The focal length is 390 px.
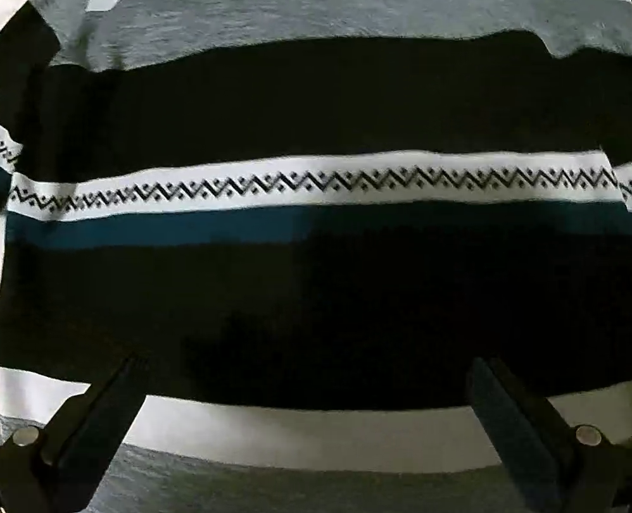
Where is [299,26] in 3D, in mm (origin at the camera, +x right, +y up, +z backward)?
(-8, 118, -175)

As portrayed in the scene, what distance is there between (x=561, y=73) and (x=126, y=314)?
0.803 feet

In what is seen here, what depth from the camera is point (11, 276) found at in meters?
0.17

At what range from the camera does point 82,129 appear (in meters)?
0.18

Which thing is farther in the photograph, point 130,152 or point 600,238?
point 130,152

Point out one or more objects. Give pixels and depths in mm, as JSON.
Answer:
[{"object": "striped sweater", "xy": [339, 114], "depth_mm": 165}]

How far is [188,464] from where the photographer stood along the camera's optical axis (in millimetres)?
154

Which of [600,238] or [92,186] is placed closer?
[600,238]

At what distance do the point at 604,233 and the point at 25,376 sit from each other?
312mm

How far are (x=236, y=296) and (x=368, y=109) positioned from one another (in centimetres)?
10.1

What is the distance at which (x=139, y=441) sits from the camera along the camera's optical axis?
6.21 inches

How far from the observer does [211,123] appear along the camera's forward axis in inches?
6.80

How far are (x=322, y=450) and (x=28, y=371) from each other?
0.17 m

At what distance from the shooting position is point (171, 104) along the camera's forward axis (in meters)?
0.18

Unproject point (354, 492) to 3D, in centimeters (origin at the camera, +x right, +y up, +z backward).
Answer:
(1.7, -10.3, -14.7)

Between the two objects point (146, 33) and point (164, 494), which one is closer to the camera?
point (164, 494)

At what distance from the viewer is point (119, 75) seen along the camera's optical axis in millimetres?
185

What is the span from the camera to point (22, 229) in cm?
17.4
